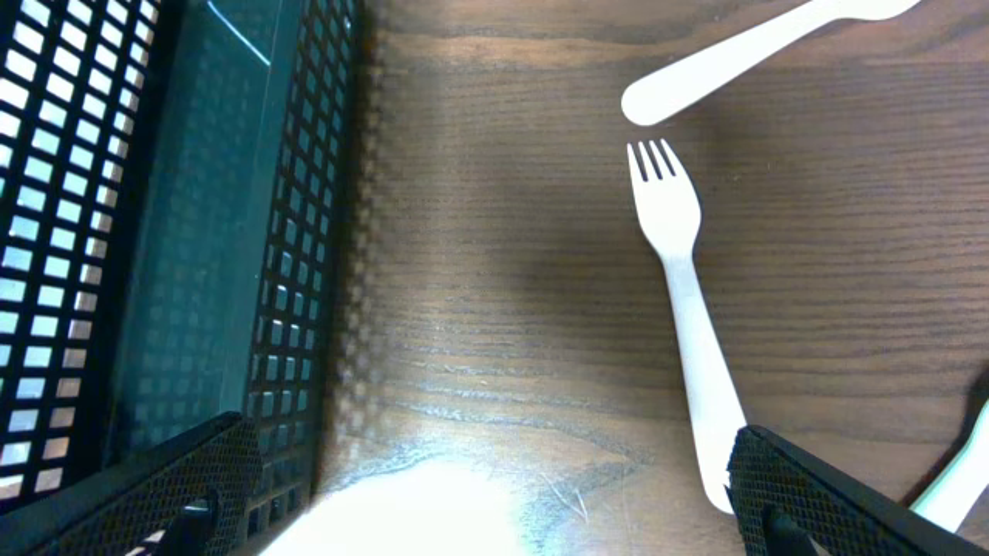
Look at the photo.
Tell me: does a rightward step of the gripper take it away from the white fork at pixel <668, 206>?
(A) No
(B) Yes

A

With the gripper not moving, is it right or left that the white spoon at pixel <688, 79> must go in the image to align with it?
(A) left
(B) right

A

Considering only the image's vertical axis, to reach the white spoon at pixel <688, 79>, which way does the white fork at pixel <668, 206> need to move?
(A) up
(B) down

A

